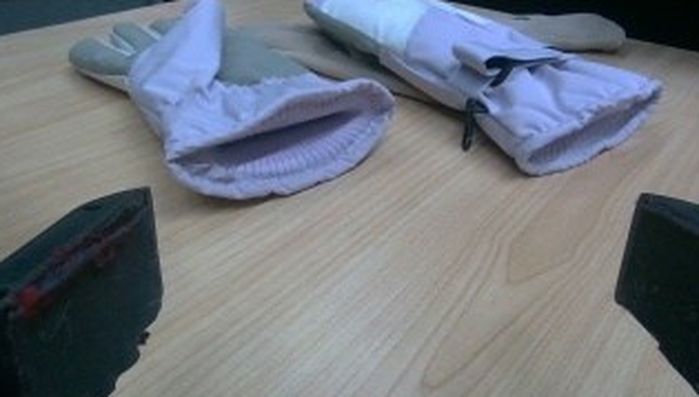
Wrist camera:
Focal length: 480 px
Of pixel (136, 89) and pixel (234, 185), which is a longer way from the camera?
pixel (136, 89)
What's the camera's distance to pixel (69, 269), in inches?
2.5
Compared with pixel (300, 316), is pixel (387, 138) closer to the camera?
No.
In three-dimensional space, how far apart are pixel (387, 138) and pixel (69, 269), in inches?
8.9
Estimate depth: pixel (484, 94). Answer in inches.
10.3
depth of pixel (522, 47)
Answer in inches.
11.0
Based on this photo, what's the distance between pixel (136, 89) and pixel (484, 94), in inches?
7.4
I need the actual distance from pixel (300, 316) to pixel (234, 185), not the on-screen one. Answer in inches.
2.9
